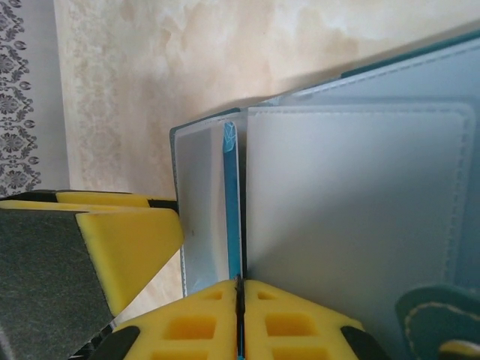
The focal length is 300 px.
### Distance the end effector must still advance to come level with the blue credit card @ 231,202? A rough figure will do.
23 mm

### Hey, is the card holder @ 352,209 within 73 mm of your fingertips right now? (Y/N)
Y

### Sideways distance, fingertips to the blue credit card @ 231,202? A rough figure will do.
left 4 mm

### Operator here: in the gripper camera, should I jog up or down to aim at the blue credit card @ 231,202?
up

